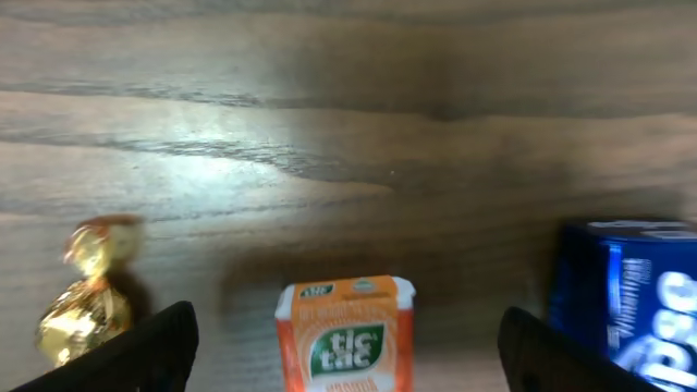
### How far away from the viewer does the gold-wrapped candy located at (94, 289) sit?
Approximately 4.2 in.

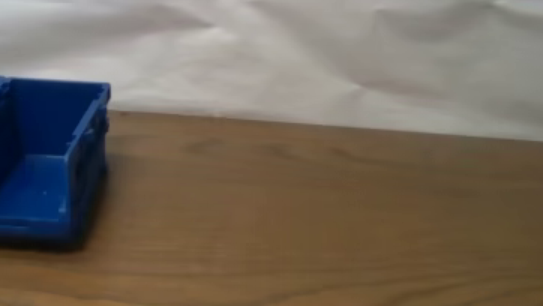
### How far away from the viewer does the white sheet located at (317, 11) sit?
Approximately 22.5 in.

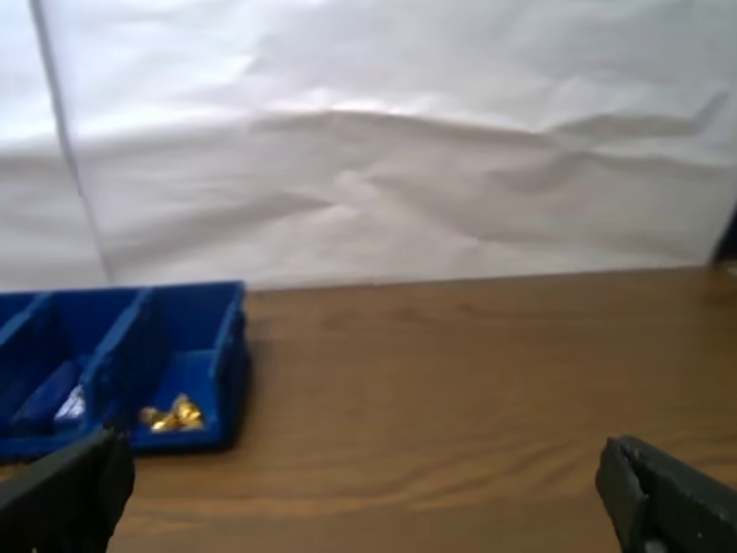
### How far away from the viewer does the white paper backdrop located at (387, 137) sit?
Approximately 22.9 in.

